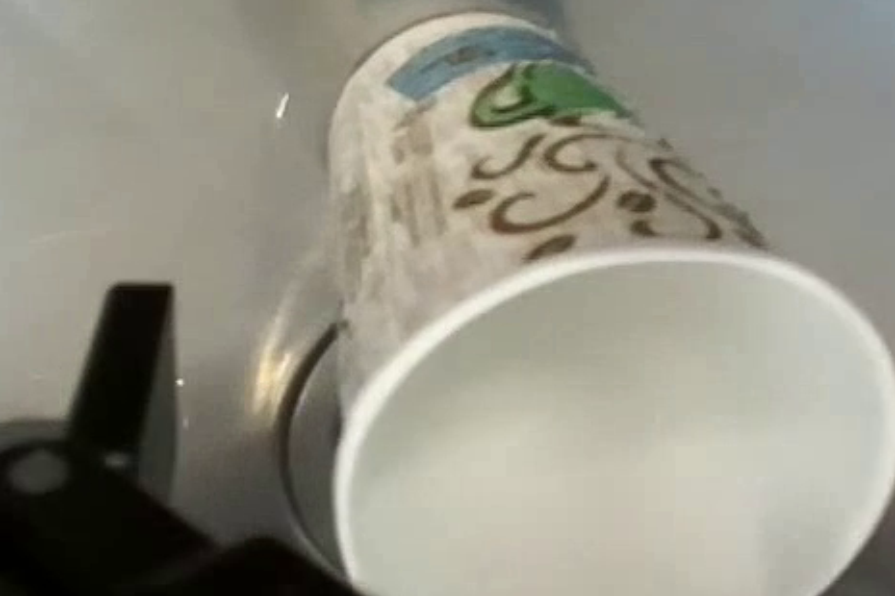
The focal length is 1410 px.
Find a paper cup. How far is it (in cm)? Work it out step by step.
Position in the image: (622, 389)
Edges: (339, 338), (876, 332)
Apparent size = √((876 - 339)² + (338 - 332)²) = 537 px
Actual size ≈ 7.9 cm
Distance = focal length × actual size / apparent size = 1410 × 7.9 / 537 = 20.7 cm
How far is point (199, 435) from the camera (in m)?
0.343
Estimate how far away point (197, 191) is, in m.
0.311
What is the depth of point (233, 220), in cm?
31.5
